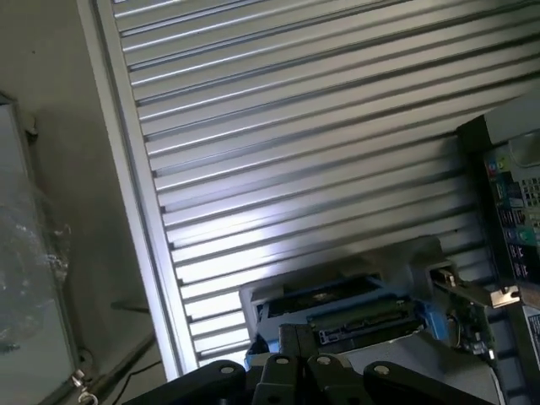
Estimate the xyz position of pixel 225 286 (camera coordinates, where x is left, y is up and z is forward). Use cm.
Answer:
(4.7, -8.6, 35.5)

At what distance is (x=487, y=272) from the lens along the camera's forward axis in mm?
349

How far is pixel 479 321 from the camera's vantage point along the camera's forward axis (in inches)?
10.66

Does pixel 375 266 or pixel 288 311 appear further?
pixel 375 266

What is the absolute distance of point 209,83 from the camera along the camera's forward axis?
1.193ft

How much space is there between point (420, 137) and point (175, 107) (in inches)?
10.52

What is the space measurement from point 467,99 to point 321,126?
160 millimetres

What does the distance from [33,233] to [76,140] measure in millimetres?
379

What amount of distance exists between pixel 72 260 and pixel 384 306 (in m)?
1.279

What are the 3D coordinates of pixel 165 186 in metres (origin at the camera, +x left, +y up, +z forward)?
(0.112, 0.021, 0.360)

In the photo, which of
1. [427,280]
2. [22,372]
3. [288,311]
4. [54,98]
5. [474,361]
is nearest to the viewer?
[474,361]

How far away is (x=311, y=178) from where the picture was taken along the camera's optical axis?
35.5 cm

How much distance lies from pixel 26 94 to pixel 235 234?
1336mm

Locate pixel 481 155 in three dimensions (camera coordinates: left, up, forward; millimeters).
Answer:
(-211, 51, 328)

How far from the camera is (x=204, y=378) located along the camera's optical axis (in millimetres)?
95

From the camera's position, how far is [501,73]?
1.167 ft

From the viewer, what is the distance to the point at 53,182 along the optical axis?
122.1cm

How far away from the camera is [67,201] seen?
121.5 centimetres

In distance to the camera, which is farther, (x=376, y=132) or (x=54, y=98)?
(x=54, y=98)

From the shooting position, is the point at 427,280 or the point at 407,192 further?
the point at 407,192

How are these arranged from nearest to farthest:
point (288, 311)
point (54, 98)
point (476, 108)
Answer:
1. point (288, 311)
2. point (476, 108)
3. point (54, 98)

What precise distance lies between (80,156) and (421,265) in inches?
49.71

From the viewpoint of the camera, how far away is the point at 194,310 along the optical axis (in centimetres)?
35.6
